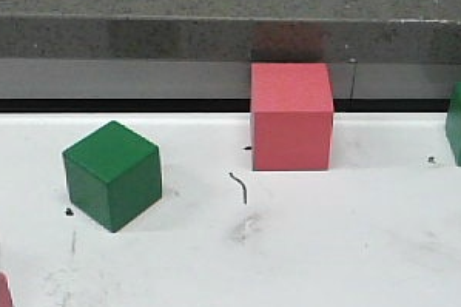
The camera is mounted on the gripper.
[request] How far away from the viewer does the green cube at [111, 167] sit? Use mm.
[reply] 509 millimeters
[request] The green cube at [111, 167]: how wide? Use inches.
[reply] 2.8 inches
